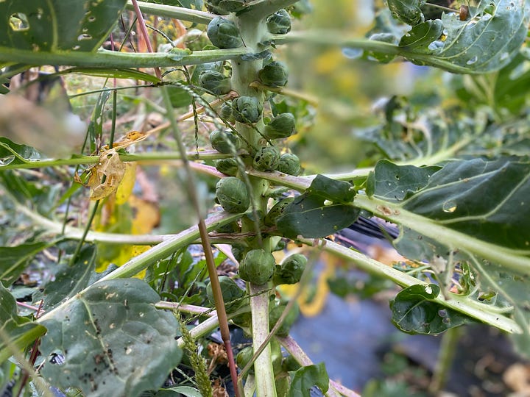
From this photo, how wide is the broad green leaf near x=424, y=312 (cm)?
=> 4.8 centimeters
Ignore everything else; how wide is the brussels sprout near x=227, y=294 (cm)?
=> 3.0 centimeters
